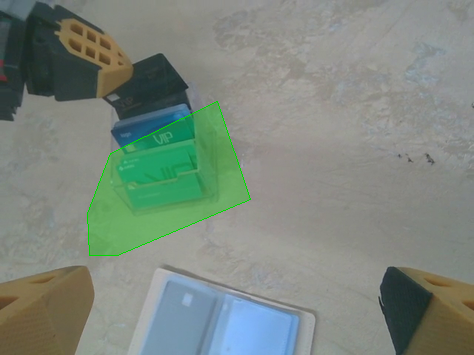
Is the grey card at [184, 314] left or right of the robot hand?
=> Left.
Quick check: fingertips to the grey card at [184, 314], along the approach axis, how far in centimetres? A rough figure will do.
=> Roughly 12cm ahead of the tips.
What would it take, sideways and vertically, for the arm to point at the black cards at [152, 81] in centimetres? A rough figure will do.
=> The move is 9cm to the left and 2cm up.
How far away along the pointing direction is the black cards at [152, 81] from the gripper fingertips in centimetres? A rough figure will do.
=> Around 24cm forward.
